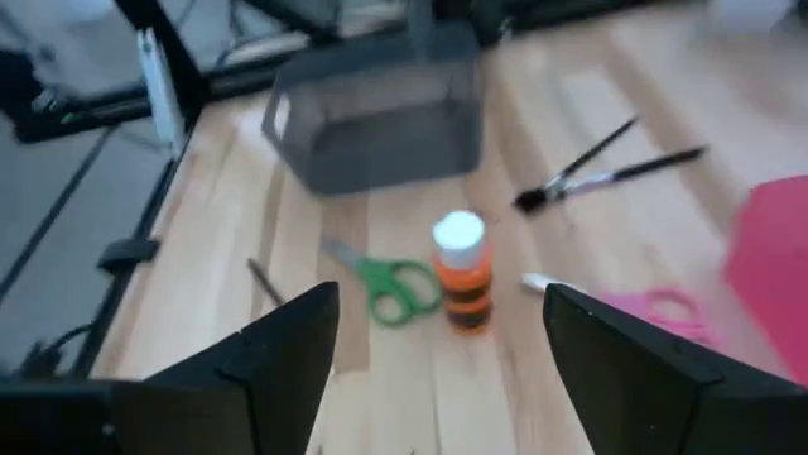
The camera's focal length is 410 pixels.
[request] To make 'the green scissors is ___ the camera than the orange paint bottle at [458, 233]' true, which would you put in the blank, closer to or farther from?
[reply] farther from
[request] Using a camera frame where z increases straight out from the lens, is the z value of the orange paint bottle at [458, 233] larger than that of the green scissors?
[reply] no
